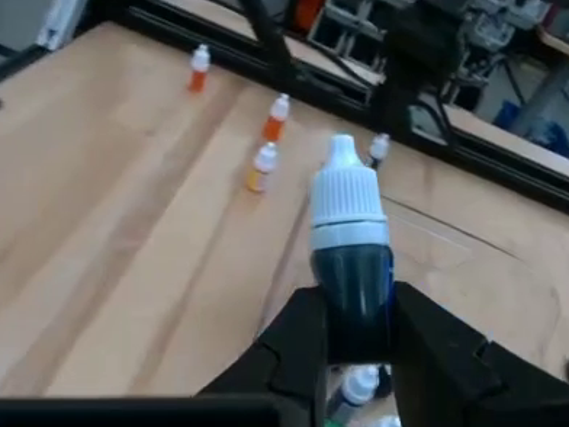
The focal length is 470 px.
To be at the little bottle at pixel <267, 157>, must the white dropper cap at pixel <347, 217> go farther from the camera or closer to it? Farther
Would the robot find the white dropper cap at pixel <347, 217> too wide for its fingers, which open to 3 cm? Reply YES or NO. NO
